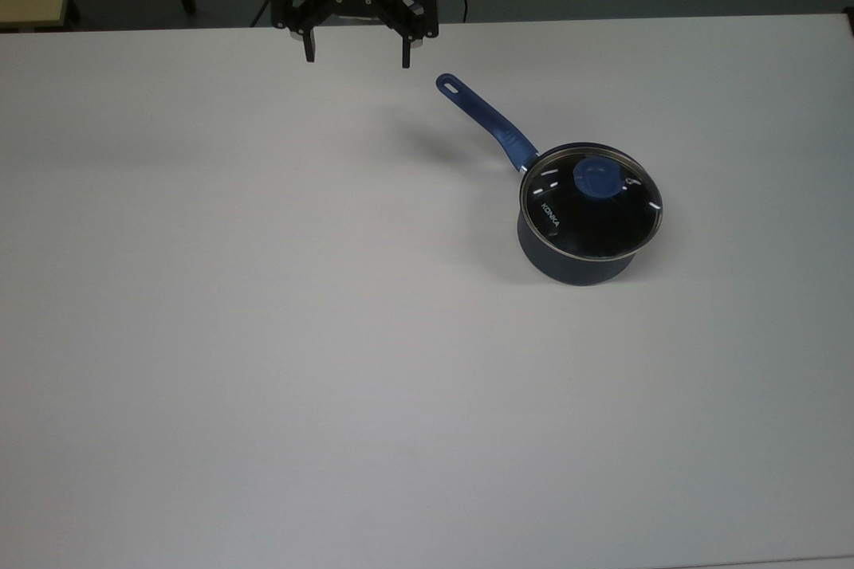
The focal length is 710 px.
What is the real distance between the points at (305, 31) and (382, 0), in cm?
8.2
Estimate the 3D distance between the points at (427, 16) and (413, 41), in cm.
4.0
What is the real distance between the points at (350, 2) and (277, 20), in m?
0.071
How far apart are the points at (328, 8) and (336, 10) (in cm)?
1.2
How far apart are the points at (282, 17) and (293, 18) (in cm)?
1.2
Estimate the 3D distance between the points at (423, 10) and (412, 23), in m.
0.029
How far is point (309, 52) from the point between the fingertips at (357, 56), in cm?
4.8
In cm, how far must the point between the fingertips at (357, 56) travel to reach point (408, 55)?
5.2
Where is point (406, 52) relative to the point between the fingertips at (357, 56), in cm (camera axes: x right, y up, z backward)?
4.9, -0.3, 2.2
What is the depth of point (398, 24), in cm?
64.0
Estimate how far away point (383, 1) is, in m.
0.624
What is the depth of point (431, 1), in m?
0.622
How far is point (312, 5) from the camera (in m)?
0.636
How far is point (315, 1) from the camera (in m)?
0.642
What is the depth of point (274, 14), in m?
0.637
